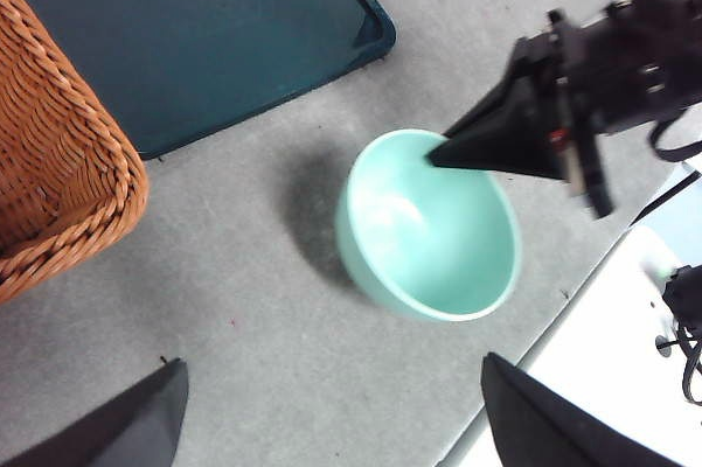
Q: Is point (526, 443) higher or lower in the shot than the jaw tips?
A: lower
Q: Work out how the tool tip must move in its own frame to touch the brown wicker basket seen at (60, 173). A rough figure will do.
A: 141 mm left; 10 mm up; 161 mm forward
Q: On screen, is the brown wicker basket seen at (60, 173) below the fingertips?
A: no
